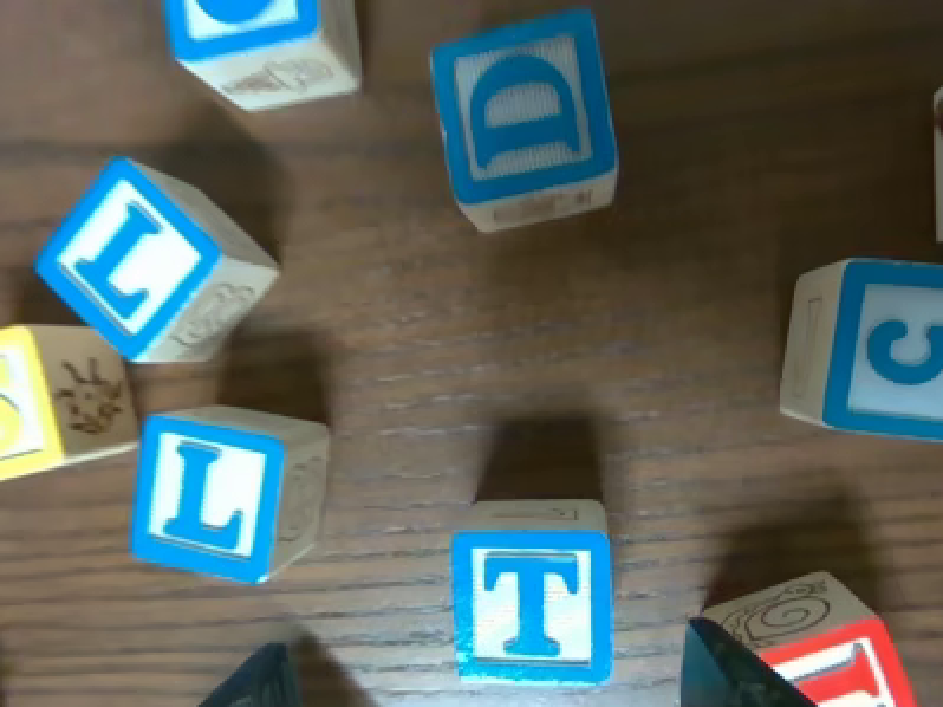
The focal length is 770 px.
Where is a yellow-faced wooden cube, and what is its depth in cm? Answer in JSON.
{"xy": [22, 393], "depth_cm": 15.8}
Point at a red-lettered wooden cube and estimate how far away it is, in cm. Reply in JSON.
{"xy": [804, 623], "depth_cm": 14.5}
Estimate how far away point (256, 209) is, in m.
0.179
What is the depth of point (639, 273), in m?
0.168
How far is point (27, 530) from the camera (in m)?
0.195
